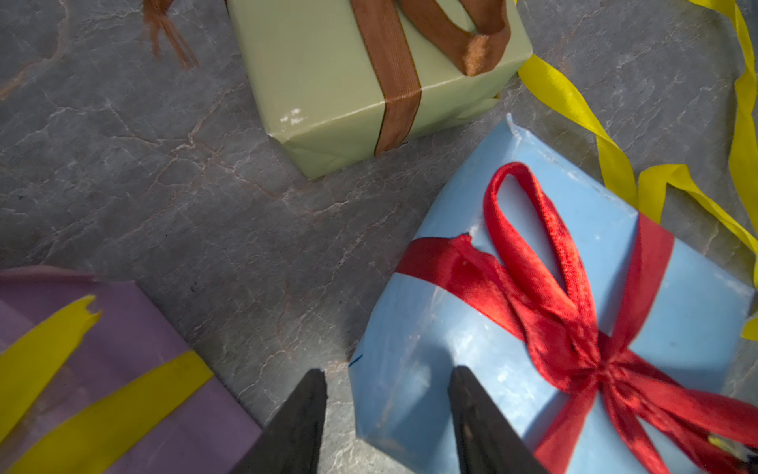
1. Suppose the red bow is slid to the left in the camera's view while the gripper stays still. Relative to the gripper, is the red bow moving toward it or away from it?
toward it
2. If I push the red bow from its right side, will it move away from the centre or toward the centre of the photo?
toward the centre
